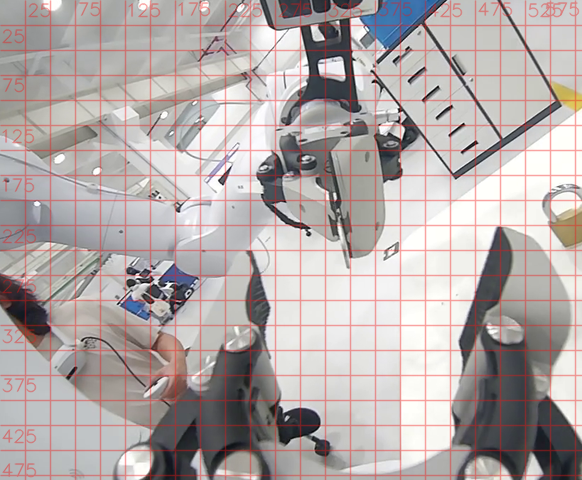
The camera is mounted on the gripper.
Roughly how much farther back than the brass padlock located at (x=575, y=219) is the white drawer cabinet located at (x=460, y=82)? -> Approximately 5 feet.
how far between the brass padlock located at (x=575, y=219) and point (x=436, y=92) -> Best guess: 7 feet.
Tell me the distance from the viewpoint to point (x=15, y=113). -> I'd say 13 feet.
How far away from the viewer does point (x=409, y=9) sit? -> The camera is 6 feet from point (x=409, y=9).
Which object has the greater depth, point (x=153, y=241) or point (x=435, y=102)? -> Point (x=435, y=102) sits farther back.
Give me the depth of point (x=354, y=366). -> 6 feet, roughly.
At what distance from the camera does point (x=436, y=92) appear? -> I'd say 6 feet.
